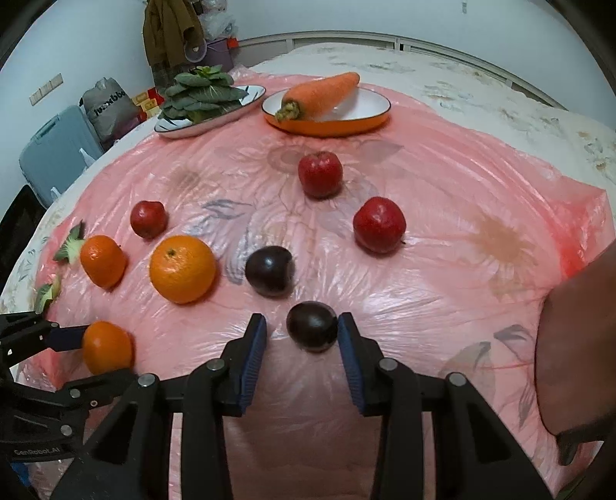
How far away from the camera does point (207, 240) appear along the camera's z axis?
160 mm

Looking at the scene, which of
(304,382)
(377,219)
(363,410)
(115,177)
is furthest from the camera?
(115,177)

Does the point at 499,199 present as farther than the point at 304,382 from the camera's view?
Yes

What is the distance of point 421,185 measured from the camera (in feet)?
0.566

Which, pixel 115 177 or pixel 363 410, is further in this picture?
pixel 115 177

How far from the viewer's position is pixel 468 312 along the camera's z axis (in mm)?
112

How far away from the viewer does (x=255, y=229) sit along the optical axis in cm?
16.2

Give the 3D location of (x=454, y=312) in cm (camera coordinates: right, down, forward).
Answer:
(8.8, 3.1, 11.3)

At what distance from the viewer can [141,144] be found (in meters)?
0.290

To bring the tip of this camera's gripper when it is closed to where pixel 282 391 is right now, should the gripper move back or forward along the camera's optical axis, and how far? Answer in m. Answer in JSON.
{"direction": "back", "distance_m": 0.028}

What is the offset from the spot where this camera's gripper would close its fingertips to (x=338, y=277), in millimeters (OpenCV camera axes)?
(20, -26, 6)

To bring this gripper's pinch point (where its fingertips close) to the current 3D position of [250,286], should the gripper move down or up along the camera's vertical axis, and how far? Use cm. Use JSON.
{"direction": "up", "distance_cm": 2.0}

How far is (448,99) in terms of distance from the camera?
0.310 metres

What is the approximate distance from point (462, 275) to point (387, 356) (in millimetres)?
73

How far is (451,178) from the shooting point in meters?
0.175

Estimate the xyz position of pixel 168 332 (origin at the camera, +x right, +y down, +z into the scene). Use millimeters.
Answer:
(-81, 45, 124)

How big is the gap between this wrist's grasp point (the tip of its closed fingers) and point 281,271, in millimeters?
32

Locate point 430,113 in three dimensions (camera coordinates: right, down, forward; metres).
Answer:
(0.181, -0.203, 0.250)

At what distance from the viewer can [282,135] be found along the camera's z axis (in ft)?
0.786

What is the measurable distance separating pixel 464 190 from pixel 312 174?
0.135m

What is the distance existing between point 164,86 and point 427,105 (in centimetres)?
181.7

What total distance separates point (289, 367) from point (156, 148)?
1.089 ft

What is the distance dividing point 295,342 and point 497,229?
176mm

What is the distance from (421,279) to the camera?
12.8cm

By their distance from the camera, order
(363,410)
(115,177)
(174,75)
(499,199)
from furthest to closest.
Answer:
(174,75) → (115,177) → (499,199) → (363,410)
